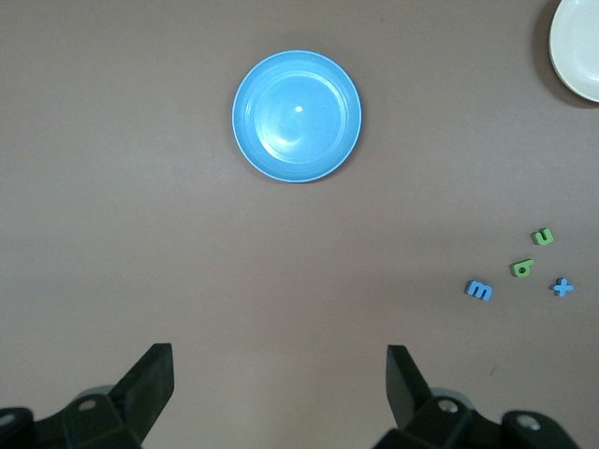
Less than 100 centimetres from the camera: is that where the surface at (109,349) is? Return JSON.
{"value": true}
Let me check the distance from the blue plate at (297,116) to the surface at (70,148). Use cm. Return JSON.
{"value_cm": 38.1}
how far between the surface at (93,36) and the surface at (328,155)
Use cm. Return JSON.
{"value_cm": 42.8}
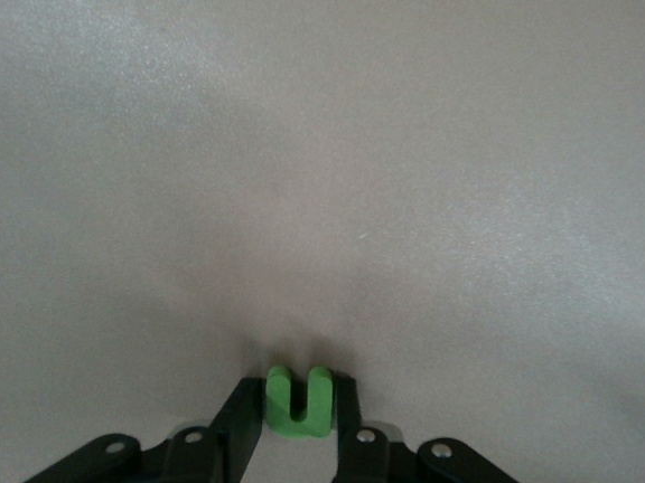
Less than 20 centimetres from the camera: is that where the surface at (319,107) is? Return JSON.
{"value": true}
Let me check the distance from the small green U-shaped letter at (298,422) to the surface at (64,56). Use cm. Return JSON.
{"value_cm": 14.1}
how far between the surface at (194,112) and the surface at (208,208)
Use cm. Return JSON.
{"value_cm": 3.1}
